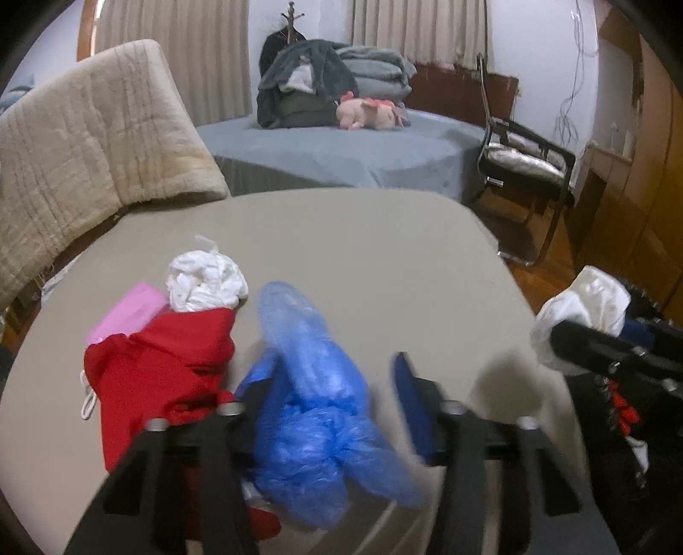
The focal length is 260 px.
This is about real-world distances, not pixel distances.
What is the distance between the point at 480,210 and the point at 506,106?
110.4 centimetres

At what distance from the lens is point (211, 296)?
0.163 metres

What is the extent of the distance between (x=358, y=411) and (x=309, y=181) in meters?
0.583

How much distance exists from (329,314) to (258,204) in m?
0.202

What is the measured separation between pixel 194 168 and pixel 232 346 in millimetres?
285

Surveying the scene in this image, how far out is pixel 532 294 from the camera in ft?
3.055

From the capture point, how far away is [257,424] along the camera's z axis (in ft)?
0.233

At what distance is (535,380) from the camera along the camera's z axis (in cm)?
14.2

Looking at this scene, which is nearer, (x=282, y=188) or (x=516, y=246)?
(x=282, y=188)

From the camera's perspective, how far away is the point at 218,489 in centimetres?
4.3

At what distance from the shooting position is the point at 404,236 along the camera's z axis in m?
0.258

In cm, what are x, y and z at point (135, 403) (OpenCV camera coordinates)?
(-7.8, 4.2, 6.8)

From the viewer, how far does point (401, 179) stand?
2.126ft

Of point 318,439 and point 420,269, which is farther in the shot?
point 420,269

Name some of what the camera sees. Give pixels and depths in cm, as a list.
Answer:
- blue plastic bag (316, 410): 10.2 cm

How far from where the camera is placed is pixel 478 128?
61.04 inches

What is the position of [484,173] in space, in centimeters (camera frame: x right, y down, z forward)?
(60.8, -50.2, 91.1)

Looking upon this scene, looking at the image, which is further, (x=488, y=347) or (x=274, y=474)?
(x=488, y=347)
